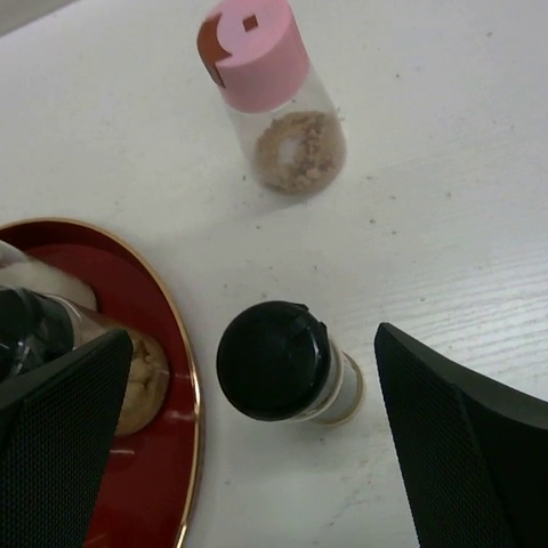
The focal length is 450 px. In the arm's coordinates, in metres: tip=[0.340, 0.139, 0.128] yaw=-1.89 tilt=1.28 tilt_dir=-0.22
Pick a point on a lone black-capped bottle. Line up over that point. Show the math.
Lone black-capped bottle: pixel (282, 365)
Where the gripper would land: (257, 339)
Offset right in the picture ≈ 0.009 m
Offset up in the picture ≈ -0.010 m
Picture right, in the arm's axes = (cos(yaw), sin(yaw)) = (cos(-1.89), sin(-1.89)) = (-0.314, -0.949)
Picture up, in the arm's axes = (-sin(yaw), cos(yaw)) = (0.949, -0.314)
Move = offset right × picture right + offset up × picture up = 0.009 × (-0.314, -0.949) + (-0.010) × (0.949, -0.314) = (-0.012, -0.005) m
Goal = tip + move = (0.340, 0.139) + (-0.012, -0.005) = (0.328, 0.134) m
Distance to move = √((-0.012)² + (-0.005)²) = 0.013 m
Lined up before moving (within 0.02 m)? 0.013 < 0.02, so yes
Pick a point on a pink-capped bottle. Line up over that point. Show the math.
Pink-capped bottle: pixel (252, 51)
Where the gripper would land: (257, 339)
Offset right in the picture ≈ 0.002 m
Offset up in the picture ≈ 0.129 m
Picture right, in the arm's axes = (cos(yaw), sin(yaw)) = (cos(-1.89), sin(-1.89)) = (-0.314, -0.949)
Picture up, in the arm's axes = (-sin(yaw), cos(yaw)) = (0.949, -0.314)
Move = offset right × picture right + offset up × picture up = 0.002 × (-0.314, -0.949) + 0.129 × (0.949, -0.314) = (0.122, -0.042) m
Goal = tip + move = (0.340, 0.139) + (0.122, -0.042) = (0.462, 0.097) m
Distance to move = √(0.122² + (-0.042)²) = 0.129 m
Lined up before moving (within 0.02 m)? 0.129 ≥ 0.02, so no
